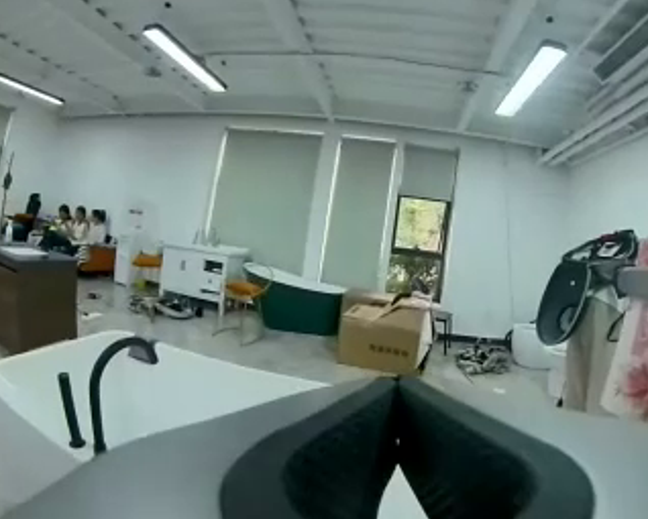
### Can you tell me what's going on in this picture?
It shows a bright, white-walled room with bathtubs, furniture and boxes, some people sitting in the far left background, and dark gripper jaws in front.

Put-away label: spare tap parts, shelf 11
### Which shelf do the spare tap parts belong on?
Shelf 11.

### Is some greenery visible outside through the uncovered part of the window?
Yes, it is.

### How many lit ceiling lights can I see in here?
There are three lit ceiling lights.

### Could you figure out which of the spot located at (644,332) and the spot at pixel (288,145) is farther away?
The spot at pixel (288,145)

